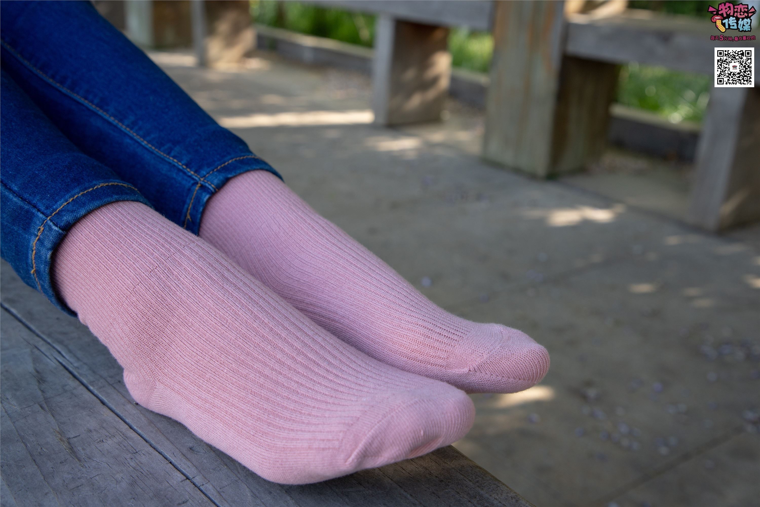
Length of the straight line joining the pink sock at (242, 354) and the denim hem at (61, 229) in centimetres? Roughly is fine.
Best guess: 15 centimeters.
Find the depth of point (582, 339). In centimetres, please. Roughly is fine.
About 109 centimeters from the camera.
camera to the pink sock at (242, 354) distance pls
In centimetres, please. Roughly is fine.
About 72 centimeters.
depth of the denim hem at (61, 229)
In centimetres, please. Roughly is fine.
Close to 74 centimeters.
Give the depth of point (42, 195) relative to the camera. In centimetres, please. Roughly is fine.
I'd estimate 74 centimeters.
